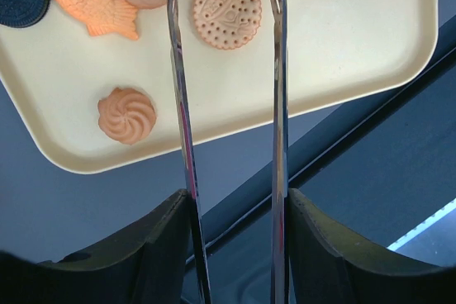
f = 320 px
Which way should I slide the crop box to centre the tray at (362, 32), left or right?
right
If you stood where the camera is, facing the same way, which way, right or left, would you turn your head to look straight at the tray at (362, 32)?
right
